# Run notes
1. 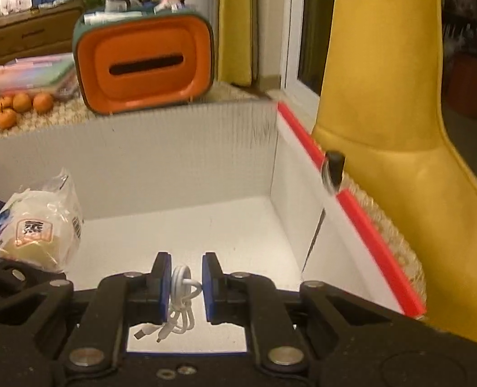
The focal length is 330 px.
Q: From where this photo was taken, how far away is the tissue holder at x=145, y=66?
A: 42 cm
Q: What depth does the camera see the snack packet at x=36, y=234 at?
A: 14 cm
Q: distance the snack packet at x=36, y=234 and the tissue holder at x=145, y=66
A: 34 cm
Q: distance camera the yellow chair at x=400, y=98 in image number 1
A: 37 cm
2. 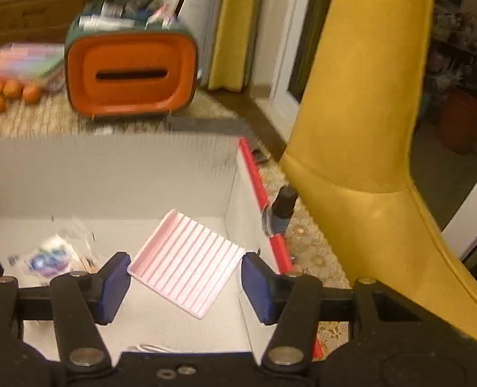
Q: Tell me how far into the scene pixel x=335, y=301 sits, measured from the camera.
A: 9 cm
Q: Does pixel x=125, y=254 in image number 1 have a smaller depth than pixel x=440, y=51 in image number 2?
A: Yes
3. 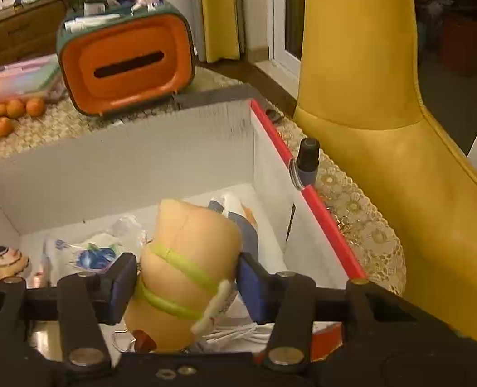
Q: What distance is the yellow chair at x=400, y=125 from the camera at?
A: 40 cm
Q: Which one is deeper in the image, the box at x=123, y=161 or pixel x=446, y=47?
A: Pixel x=446, y=47
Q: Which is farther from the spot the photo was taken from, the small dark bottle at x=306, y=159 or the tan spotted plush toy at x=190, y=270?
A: The small dark bottle
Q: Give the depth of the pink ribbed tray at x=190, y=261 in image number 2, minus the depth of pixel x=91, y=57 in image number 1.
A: -23 cm
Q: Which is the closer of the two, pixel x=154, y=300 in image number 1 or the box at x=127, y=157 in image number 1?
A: Pixel x=154, y=300 in image number 1
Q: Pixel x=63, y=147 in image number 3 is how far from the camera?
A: 27 cm
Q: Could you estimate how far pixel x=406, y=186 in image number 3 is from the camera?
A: 40 cm
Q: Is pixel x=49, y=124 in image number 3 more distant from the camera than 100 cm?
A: No
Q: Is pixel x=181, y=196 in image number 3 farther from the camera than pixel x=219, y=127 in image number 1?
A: Yes
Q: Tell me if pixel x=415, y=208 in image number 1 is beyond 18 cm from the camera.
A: Yes
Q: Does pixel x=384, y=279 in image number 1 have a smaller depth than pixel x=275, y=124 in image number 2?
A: Yes
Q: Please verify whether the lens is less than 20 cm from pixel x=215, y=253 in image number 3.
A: Yes
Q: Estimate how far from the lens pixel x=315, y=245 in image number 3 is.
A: 23 cm
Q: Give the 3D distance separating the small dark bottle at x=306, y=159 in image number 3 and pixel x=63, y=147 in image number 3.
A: 23 cm
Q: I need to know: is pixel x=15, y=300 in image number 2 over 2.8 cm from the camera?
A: Yes
